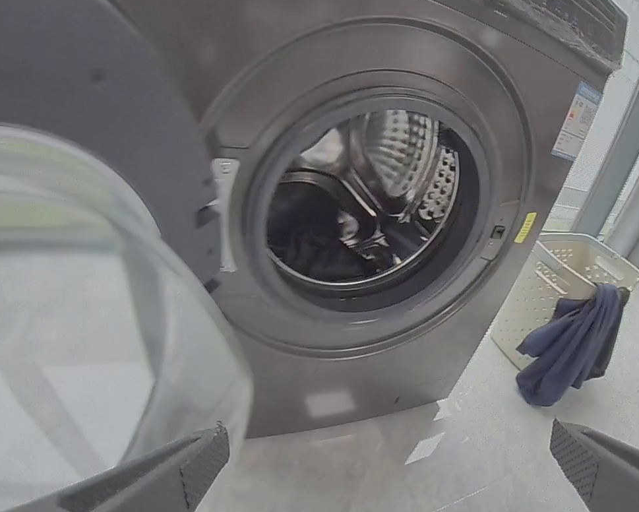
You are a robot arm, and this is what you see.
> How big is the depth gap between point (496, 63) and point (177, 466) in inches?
9
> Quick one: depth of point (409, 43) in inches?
11
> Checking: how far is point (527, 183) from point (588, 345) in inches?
21
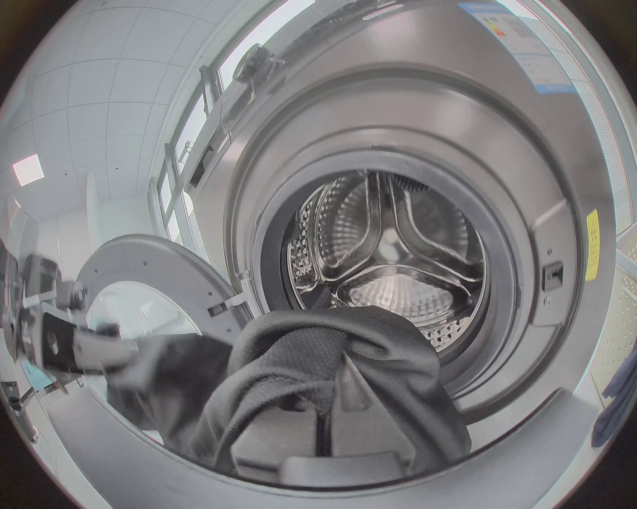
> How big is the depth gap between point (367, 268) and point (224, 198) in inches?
8
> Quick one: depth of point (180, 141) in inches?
68
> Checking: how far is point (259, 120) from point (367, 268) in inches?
16
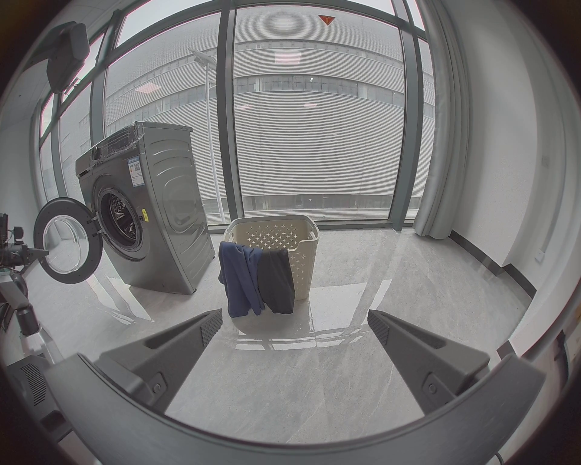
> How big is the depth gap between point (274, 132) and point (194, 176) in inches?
12
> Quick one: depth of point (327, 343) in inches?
21
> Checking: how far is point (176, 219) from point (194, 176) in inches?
12
